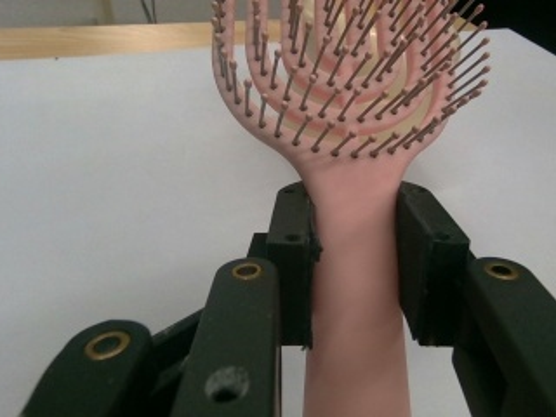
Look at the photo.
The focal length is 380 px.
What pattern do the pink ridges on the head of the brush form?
They form nested, curving loops with gaps between them.
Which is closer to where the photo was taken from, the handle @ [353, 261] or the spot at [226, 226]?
the handle @ [353, 261]
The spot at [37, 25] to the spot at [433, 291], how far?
2237 millimetres
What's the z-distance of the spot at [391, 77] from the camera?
91 millimetres
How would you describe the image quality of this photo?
The photo looks slightly soft and grainy, with fairly muted lighting.
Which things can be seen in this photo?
A pink hairbrush, black gripper fingers, a white surface and a strip of light wood are in view.
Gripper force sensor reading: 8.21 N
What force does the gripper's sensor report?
8.21 N
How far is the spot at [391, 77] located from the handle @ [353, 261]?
46 millimetres
